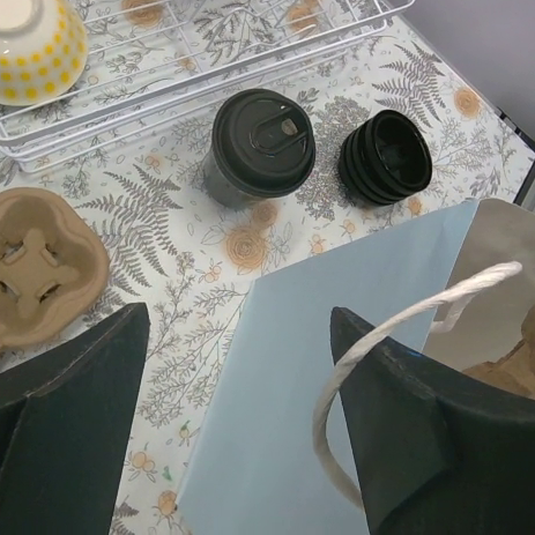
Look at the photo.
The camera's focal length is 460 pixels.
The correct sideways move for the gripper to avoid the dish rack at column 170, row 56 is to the right.
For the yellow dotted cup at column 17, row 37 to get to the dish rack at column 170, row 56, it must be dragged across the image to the right.
